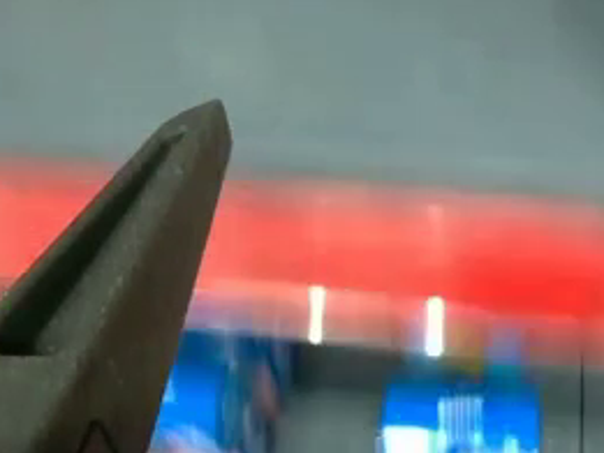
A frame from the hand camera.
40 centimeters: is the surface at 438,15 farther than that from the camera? no
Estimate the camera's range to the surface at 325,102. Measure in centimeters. 24.9
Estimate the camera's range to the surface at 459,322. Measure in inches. 9.3
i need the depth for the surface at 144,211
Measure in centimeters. 10.2
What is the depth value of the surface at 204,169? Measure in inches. 4.6
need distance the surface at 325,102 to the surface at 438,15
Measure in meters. 0.057
